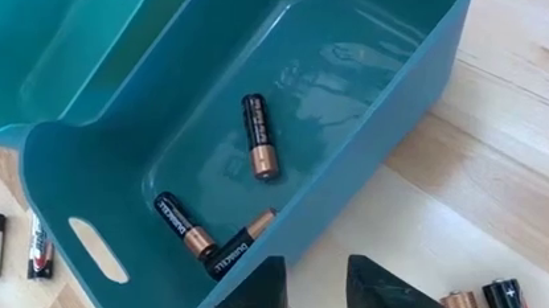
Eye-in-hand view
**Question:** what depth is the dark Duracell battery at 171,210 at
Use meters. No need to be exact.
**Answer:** Maybe 0.25 meters.

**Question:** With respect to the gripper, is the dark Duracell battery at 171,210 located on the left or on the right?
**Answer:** Easy: left.

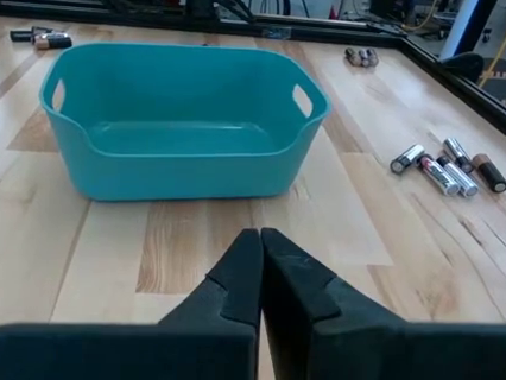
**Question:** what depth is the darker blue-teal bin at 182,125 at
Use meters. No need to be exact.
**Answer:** Maybe 0.40 meters.

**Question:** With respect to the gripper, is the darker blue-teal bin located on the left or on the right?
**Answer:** Easy: left.

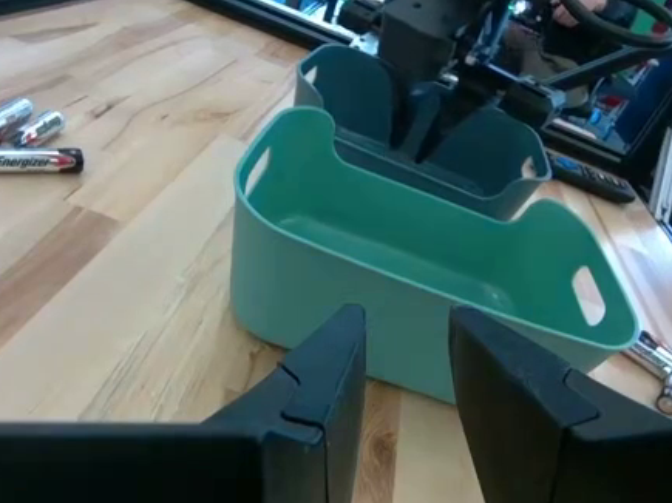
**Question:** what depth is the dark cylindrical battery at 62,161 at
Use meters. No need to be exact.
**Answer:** Maybe 0.30 meters.

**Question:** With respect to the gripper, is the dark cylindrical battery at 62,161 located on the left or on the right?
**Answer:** Easy: left.

